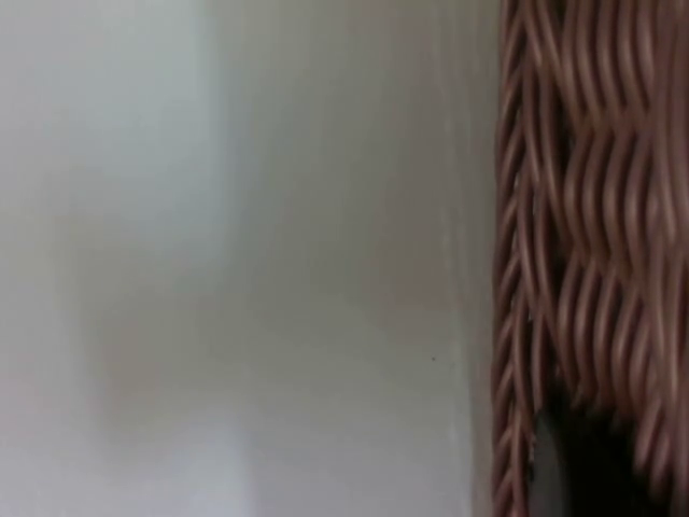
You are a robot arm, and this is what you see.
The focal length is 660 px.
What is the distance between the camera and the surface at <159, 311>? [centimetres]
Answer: Roughly 13 cm from the viewpoint.
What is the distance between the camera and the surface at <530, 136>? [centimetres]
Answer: Roughly 13 cm from the viewpoint.
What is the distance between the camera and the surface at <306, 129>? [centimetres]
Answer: Roughly 14 cm from the viewpoint.
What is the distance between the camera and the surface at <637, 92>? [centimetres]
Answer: Roughly 10 cm from the viewpoint.
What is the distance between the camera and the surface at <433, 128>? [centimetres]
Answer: Roughly 15 cm from the viewpoint.
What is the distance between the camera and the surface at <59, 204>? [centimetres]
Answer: Roughly 12 cm from the viewpoint.
